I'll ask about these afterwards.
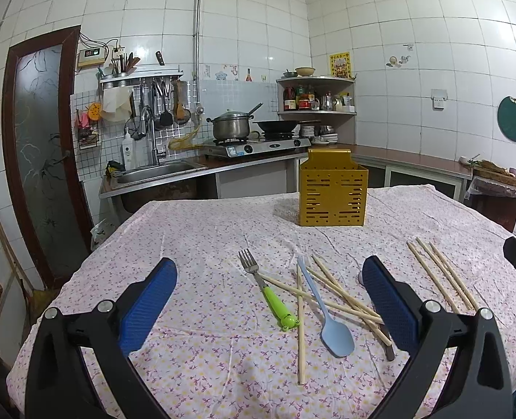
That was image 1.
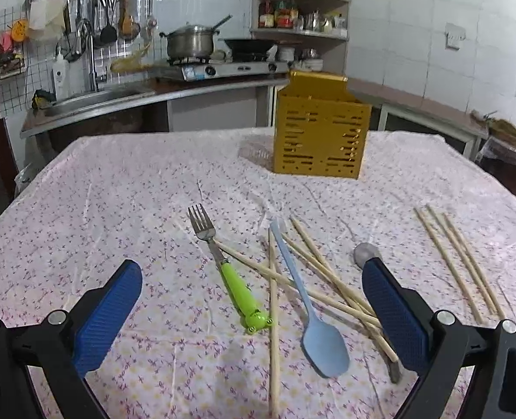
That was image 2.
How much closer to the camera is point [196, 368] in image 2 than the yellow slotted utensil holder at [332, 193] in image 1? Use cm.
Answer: 29.3
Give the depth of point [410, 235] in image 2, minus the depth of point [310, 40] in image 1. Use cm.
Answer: -164.5
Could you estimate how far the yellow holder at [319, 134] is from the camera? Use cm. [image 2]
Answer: 41.1
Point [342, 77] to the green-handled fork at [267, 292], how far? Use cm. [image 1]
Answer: 226.8
